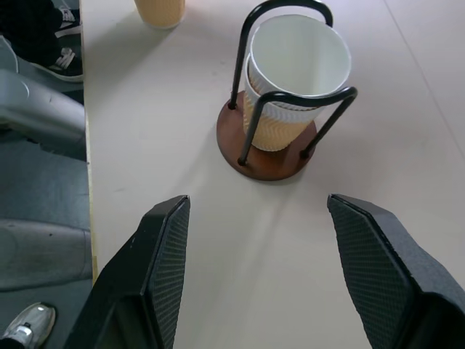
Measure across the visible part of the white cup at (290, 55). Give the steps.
Real size ≈ 7.0 cm
Edge pixels: (250, 53), (350, 58)
Apparent size = √((350 − 250)² + (58 − 53)²) = 100 px
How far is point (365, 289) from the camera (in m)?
0.08
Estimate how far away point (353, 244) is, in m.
0.09
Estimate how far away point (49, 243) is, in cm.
40.6
